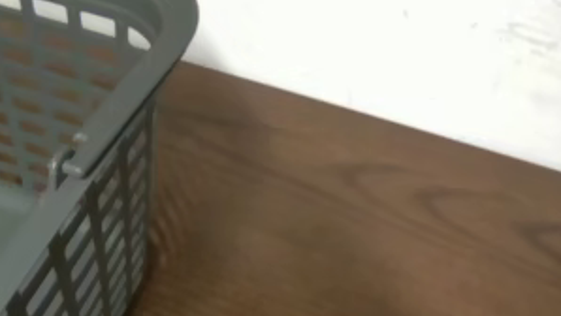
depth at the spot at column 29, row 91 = 45 centimetres
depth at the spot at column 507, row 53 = 62 centimetres
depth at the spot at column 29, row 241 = 24 centimetres
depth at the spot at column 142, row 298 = 53 centimetres
